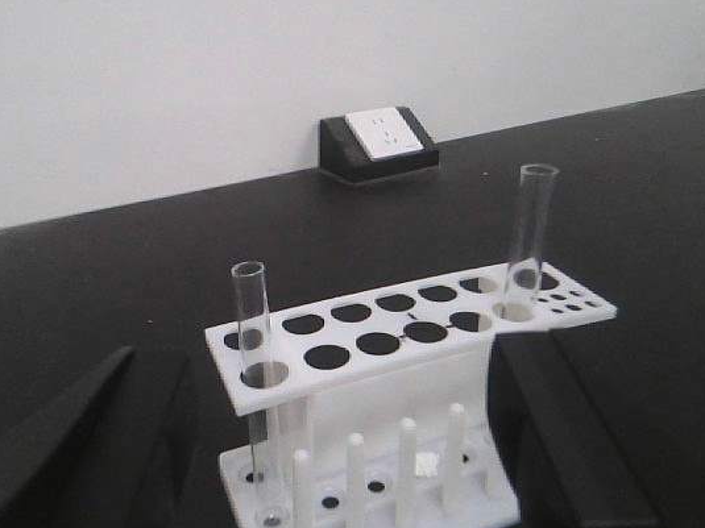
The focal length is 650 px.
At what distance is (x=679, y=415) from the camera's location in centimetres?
44.2

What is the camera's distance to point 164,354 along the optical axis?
115mm

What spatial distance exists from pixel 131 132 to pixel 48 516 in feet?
2.395

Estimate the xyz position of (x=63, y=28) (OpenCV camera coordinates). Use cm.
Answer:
(-30.3, -24.8, 66.7)

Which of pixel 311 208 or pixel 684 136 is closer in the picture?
pixel 311 208

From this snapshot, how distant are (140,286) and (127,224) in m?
0.155

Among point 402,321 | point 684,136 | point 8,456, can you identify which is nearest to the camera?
point 8,456

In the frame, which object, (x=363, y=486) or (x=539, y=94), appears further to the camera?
(x=539, y=94)

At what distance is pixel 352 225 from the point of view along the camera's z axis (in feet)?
2.381

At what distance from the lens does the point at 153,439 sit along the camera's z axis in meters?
0.093

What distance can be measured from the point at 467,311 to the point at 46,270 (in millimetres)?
439

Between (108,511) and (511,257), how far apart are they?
0.303m

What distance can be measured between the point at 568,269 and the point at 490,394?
549 millimetres

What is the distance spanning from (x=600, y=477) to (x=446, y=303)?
0.297 m

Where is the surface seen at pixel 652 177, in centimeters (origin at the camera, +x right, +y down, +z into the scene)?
(40.0, -11.7, 87.4)

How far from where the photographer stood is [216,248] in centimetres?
67.1

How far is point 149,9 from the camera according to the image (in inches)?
27.78

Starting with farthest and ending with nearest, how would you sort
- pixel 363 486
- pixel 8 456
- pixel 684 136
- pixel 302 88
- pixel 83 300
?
pixel 684 136
pixel 302 88
pixel 83 300
pixel 363 486
pixel 8 456

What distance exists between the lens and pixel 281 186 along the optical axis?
0.836 m

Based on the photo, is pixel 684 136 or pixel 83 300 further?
pixel 684 136

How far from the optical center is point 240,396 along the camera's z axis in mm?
305

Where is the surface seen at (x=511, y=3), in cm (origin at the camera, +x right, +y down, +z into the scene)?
(24.6, -40.3, 98.7)

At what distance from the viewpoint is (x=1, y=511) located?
70 mm
